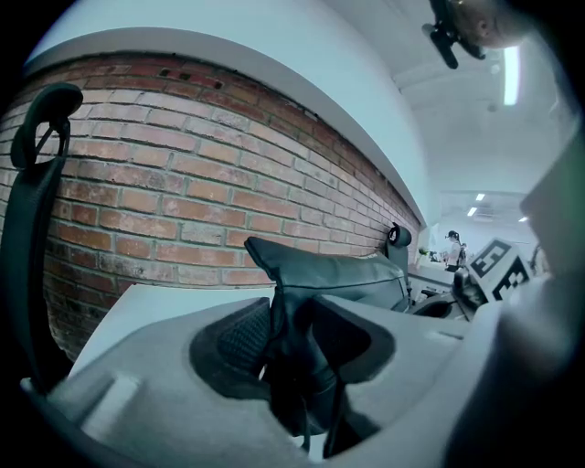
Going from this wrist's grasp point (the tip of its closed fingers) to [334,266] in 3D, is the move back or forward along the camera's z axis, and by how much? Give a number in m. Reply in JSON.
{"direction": "forward", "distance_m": 0.023}

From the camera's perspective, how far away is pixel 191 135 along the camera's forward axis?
277mm

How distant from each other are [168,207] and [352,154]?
0.804 metres

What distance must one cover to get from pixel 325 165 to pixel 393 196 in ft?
2.807

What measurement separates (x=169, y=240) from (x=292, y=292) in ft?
1.201

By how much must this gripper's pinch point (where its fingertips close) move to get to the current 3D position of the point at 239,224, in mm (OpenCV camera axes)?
(-163, -76, 273)

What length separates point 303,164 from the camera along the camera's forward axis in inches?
18.93

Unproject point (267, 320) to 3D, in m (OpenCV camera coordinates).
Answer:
(-0.019, 0.066, 0.092)

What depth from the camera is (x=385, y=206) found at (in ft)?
3.002

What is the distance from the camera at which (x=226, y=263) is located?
372 mm

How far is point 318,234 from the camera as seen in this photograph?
0.558 metres

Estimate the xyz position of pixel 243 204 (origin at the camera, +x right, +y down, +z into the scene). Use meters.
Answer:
(-0.143, -0.081, 0.384)

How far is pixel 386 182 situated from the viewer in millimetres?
899

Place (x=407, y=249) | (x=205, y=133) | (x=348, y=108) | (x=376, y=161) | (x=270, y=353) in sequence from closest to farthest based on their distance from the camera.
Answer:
(x=270, y=353), (x=205, y=133), (x=348, y=108), (x=376, y=161), (x=407, y=249)

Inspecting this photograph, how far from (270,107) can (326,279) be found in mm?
557

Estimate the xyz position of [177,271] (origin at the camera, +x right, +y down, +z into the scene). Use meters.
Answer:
(-0.307, 0.106, 0.298)

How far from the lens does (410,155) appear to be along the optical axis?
776mm

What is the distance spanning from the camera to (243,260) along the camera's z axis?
400 mm

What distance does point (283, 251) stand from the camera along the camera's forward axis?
117mm

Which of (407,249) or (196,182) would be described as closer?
(196,182)

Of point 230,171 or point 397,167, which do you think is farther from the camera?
point 397,167

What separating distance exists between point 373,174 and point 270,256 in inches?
37.03

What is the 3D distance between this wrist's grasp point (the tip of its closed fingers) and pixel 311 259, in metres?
0.034

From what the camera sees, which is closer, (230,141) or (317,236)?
(230,141)

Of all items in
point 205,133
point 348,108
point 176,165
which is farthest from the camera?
point 348,108

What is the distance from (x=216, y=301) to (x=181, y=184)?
13.31 inches

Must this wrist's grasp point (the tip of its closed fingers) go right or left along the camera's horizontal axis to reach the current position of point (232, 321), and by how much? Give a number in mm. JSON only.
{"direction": "left", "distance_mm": 40}
